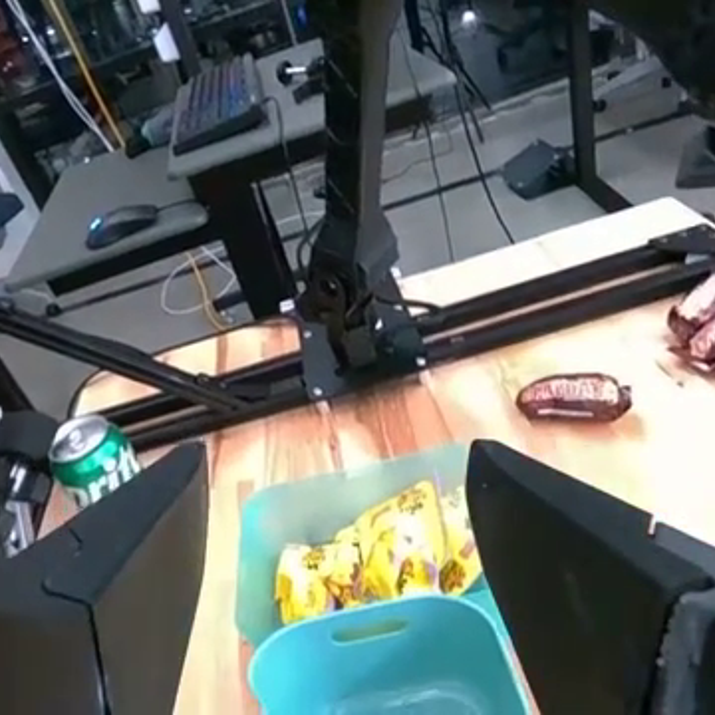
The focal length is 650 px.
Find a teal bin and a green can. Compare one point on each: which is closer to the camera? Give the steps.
Teal bin: at (404, 656), depth ≈ 39.3 cm
Green can: at (96, 465), depth ≈ 52.2 cm
Compare the depths: 39.3 < 52.2
Closer to the camera: teal bin
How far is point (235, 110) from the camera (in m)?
1.036
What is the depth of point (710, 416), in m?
0.506
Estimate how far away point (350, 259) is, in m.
0.567
